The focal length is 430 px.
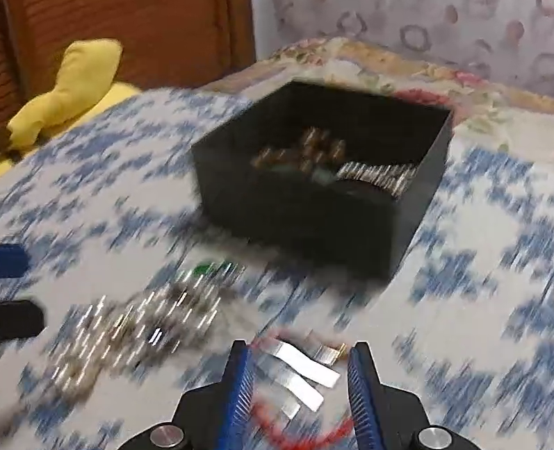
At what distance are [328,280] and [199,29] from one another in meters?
1.196

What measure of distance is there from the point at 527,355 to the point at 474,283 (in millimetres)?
54

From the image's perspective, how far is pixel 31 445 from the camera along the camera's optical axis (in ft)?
0.527

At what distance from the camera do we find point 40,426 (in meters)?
0.169

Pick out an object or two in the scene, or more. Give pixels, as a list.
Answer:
- red cord [303,442]

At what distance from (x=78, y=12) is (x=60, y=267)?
0.840 metres

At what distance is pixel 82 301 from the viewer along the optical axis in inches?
9.19

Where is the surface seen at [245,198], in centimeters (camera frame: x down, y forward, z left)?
(-1.5, 24.4, 1.8)

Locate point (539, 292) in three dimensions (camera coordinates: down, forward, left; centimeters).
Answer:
(3.7, 20.8, -14.8)

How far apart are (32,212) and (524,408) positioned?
1.205ft

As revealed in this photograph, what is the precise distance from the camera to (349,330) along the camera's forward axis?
204 mm

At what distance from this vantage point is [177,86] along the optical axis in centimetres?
120.8

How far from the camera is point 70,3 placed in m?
0.801

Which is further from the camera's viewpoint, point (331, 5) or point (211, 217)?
point (331, 5)

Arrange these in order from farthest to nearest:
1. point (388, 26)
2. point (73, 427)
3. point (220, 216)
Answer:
1. point (388, 26)
2. point (220, 216)
3. point (73, 427)

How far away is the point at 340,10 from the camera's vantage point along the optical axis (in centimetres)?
199.2

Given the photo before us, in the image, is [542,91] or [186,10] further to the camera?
[542,91]

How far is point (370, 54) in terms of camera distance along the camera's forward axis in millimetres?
1332
